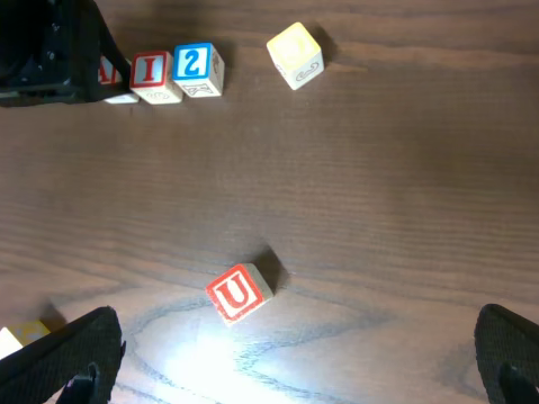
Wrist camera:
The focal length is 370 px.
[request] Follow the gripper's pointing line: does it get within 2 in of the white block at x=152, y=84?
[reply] No.
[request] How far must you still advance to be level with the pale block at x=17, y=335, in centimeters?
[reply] That'd be 12.8 cm.
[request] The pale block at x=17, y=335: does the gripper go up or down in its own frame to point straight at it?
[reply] Move the gripper down.
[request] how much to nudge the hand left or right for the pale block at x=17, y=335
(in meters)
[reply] Maybe 0.204 m left.
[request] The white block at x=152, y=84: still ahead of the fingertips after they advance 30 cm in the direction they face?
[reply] No.
